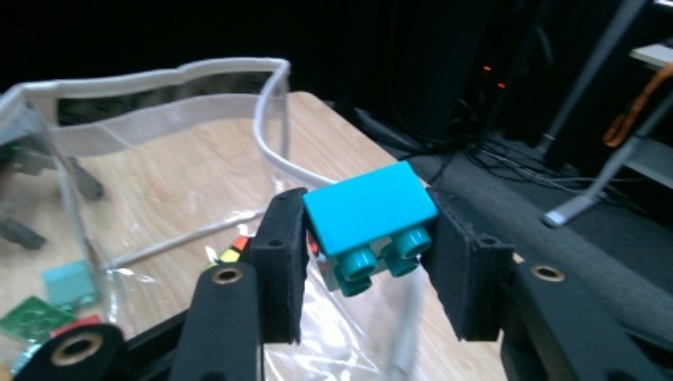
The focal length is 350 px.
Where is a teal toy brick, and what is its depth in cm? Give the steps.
Pixel: (372, 211)
Opposite edges: (319, 247), (436, 209)
Size in the image = √((436 − 319)² + (247 − 209)²) = 123 px
Physical size ≈ 3.1 cm
Depth = focal length × physical size ÷ size in the image = 350 × 3.1 ÷ 123 = 8.8 cm
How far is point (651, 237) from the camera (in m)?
1.603
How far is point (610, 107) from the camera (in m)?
1.667
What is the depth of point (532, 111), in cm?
201.2
